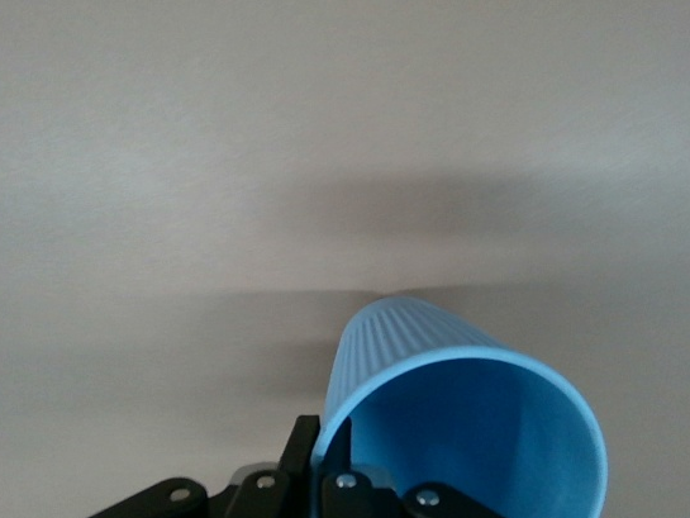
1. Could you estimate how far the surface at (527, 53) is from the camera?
About 23.3 cm from the camera.
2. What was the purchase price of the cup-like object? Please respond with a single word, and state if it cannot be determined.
Unknown
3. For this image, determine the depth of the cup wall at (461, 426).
Roughly 20.7 cm from the viewpoint.
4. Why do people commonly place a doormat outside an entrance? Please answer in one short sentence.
It allows visitors to wipe dirt from their shoes before entering.
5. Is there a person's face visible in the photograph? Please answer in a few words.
No, none is visible.
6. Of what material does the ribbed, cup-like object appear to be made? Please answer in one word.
Plastic
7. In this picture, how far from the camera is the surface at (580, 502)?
13.8 cm from the camera.
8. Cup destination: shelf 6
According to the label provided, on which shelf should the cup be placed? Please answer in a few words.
On shelf 6.
